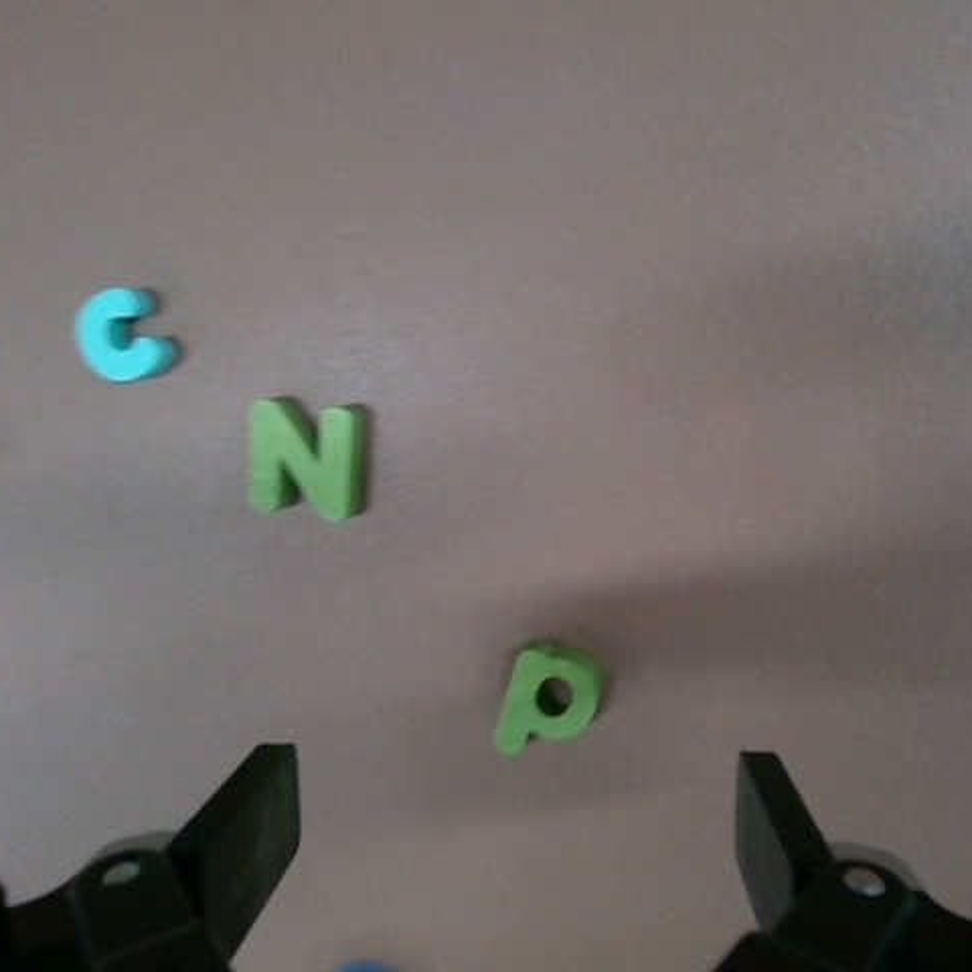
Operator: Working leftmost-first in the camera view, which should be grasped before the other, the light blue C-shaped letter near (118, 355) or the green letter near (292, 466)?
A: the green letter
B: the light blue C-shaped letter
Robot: B
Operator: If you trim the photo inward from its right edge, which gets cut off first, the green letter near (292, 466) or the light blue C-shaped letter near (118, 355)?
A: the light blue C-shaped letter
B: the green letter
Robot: B
